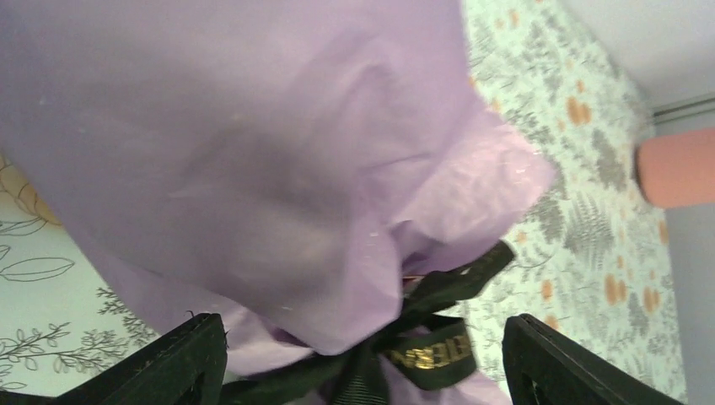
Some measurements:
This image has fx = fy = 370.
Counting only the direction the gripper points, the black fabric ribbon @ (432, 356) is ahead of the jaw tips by four centimetres.
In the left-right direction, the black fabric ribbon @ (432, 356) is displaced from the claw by three centimetres right.
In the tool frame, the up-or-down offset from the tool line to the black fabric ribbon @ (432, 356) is six centimetres down.
